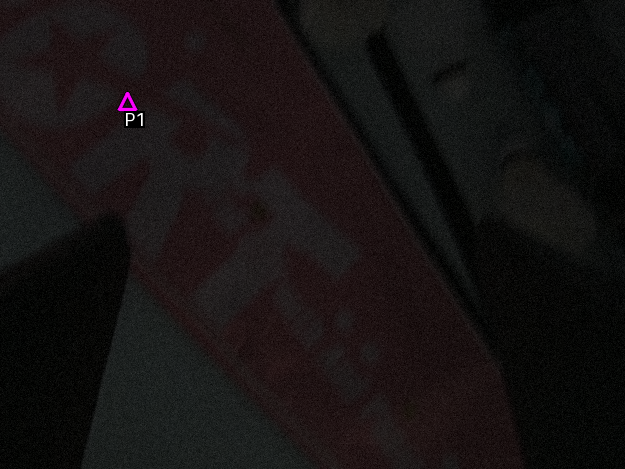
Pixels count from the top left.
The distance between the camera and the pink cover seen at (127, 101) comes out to 412 millimeters.
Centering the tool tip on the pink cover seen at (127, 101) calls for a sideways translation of 117 millimeters to the left.
